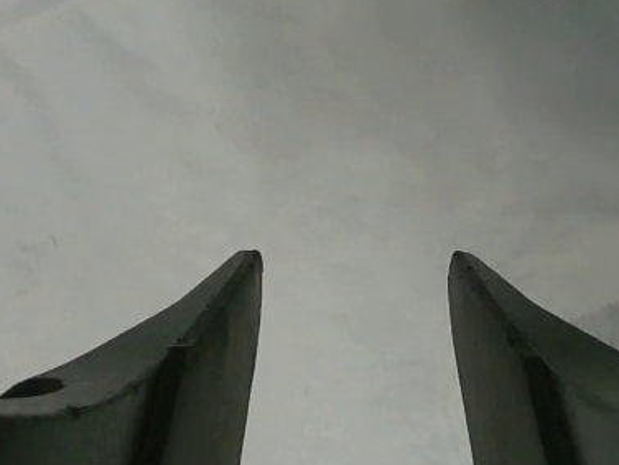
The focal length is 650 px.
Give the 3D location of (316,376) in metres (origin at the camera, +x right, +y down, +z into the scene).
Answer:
(0.003, 0.053, 0.244)

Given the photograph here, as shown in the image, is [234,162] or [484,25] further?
[234,162]

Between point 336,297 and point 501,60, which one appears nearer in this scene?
point 501,60

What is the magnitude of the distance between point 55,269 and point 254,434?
0.101 metres

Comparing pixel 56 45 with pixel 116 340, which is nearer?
pixel 116 340

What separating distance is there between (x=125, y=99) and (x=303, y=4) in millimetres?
67

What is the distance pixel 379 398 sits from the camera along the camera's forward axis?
9.48 inches

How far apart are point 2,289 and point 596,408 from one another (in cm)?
25.1

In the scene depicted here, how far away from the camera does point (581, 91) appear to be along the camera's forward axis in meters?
0.164

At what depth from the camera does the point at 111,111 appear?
0.208 m

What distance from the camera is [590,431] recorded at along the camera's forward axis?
6.1cm

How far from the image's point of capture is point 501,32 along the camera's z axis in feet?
0.532

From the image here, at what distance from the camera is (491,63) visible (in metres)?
0.167

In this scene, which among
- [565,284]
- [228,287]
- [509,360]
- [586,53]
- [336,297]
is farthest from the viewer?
[336,297]

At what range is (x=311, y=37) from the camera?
0.582 feet

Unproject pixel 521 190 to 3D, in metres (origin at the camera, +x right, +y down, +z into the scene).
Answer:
(0.062, -0.012, 0.183)

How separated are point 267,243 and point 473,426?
0.110 metres

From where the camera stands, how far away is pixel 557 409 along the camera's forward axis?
71mm

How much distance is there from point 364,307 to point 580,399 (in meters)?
0.153

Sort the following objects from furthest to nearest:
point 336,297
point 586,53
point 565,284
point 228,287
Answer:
point 336,297
point 565,284
point 586,53
point 228,287

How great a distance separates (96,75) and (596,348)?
16.9cm

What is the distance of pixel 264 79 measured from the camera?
0.617ft

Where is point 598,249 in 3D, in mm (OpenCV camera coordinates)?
(86, 5, 186)
